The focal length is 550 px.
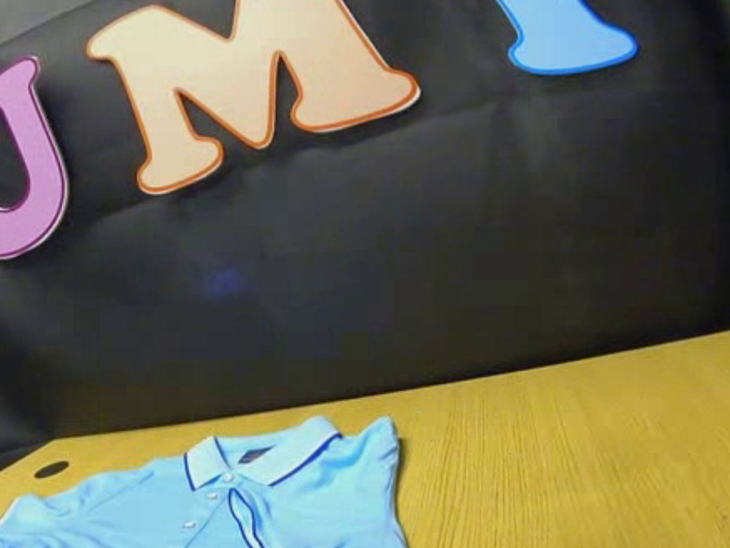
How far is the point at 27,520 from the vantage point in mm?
403

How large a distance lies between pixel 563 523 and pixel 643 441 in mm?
125

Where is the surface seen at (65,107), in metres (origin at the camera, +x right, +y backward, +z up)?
(-0.382, -0.626, 0.285)

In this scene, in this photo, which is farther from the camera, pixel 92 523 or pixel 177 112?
pixel 177 112

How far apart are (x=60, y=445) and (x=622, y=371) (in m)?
0.775

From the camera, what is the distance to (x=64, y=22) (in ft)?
2.017

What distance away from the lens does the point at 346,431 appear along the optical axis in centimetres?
52.5

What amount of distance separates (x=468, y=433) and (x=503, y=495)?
0.119 meters

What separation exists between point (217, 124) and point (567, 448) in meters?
0.536

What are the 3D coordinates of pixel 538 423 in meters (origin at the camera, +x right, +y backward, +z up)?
(0.161, -0.444, -0.138)

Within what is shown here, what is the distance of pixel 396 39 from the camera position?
57.9 centimetres

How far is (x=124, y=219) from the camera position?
638mm

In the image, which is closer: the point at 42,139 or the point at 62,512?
the point at 62,512

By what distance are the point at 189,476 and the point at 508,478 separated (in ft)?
1.033

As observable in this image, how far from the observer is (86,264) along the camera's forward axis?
0.650m

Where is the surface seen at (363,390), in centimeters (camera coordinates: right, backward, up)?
(0.0, -64.1, -15.9)

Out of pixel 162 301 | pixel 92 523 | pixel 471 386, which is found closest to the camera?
pixel 92 523

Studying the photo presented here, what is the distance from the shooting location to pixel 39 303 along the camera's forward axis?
0.663 meters

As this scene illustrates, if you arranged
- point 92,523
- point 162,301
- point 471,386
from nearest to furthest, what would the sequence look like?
point 92,523 < point 471,386 < point 162,301

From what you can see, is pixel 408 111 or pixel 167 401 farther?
pixel 167 401

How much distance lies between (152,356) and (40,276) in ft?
0.710

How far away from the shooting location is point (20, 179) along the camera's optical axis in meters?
0.641

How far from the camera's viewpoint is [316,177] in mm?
608
